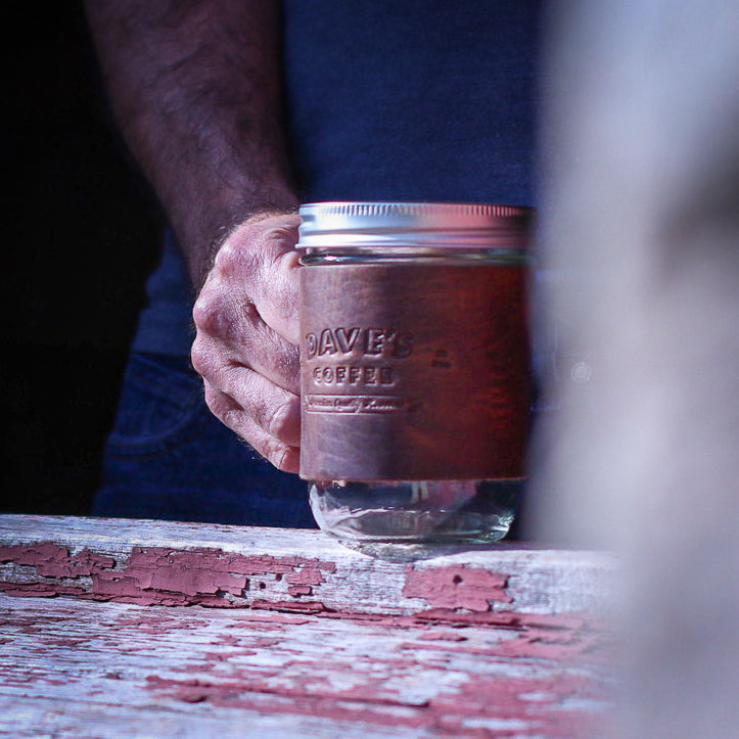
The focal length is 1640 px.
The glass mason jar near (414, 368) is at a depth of 61 cm.
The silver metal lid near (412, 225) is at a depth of 62 cm.
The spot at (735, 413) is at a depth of 39 cm.
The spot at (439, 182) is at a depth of 91 cm.
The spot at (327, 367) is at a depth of 63 cm.
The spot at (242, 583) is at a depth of 66 cm.
